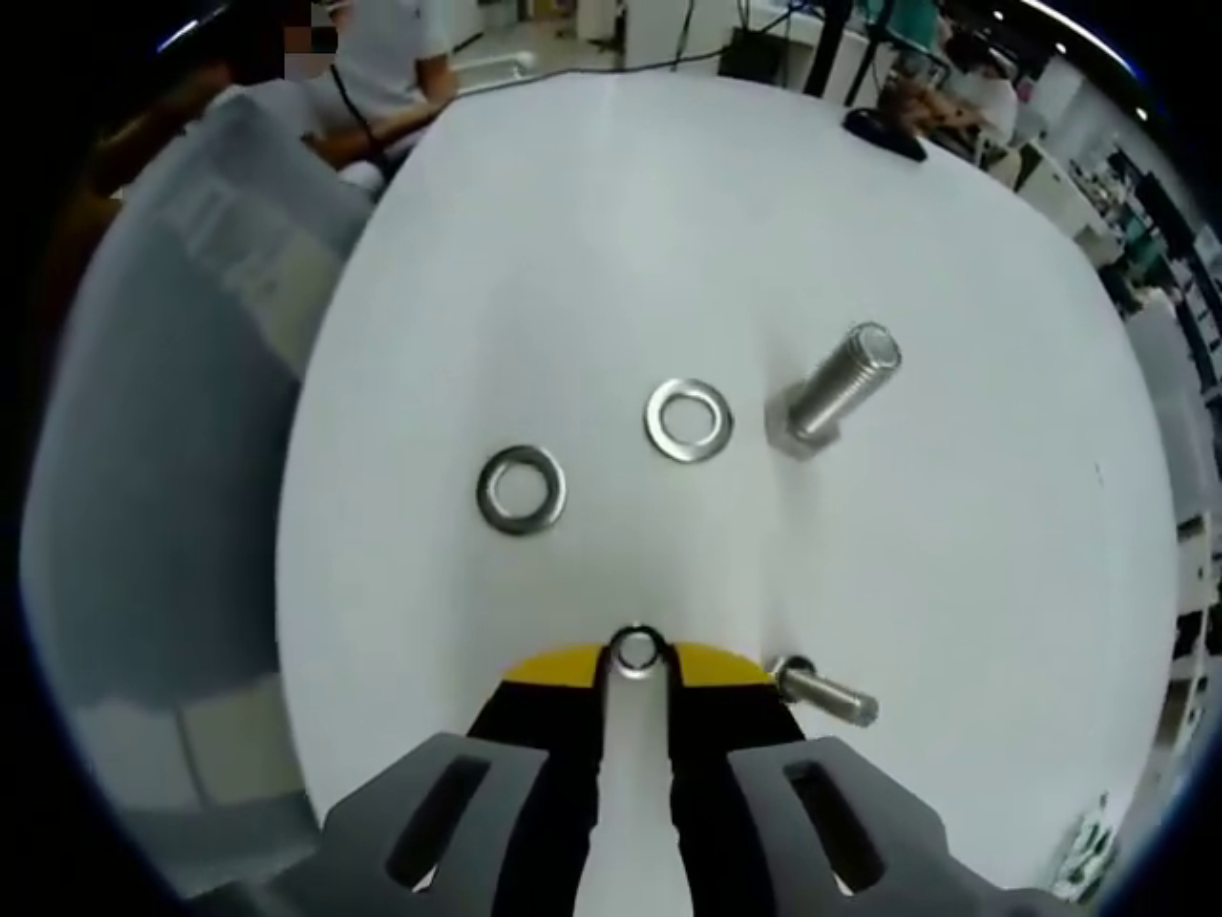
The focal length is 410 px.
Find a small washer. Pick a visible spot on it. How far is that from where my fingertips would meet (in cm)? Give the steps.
Where the fingertips would meet: at (636, 651), depth ≈ 12.5 cm
Small washer: at (694, 390), depth ≈ 16.5 cm
Ahead = object depth - fingertip depth = 16.5 - 12.5 = 4.0 cm
Right of the fingertips ≈ 2.5 cm
Down from the fingertips ≈ -9.3 cm
Total distance = √(ahead² + right² + down²) = √(4.0² + 2.5² + (-9.3)²) = 10.4 cm
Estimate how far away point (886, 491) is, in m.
0.154
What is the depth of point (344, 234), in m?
0.202
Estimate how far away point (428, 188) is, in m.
0.211
